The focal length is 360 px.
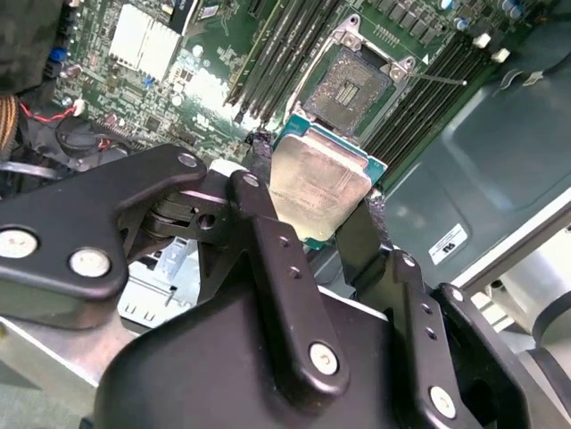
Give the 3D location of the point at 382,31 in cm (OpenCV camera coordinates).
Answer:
(7.5, -13.9, 27.0)

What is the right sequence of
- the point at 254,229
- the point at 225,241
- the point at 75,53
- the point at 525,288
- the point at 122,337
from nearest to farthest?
1. the point at 122,337
2. the point at 254,229
3. the point at 225,241
4. the point at 75,53
5. the point at 525,288

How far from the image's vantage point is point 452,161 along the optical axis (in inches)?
11.14

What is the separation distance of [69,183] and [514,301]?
43.0 cm

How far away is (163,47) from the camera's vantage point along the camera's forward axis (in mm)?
274

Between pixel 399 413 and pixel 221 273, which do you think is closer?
pixel 399 413

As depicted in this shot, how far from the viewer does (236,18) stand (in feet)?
0.881

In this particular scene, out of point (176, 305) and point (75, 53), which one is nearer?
point (75, 53)

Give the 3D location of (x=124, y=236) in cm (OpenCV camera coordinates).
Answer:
(-3.9, 0.6, 8.5)

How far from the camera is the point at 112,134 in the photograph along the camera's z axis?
12.63 inches

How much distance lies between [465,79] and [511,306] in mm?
255

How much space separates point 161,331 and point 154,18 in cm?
27.8

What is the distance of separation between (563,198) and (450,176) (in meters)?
0.103

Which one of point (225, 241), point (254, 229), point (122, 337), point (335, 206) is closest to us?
point (122, 337)

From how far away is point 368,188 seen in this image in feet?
0.474

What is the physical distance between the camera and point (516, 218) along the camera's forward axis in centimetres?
20.4

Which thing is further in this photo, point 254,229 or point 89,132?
point 89,132

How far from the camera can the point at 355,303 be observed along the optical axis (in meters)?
0.093

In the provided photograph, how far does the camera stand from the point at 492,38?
26.1 centimetres

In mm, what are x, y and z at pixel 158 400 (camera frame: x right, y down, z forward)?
(-18, 27, 50)

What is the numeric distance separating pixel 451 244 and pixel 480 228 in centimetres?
2.3

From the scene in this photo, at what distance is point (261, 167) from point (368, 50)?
0.201m

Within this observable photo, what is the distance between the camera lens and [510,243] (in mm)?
194
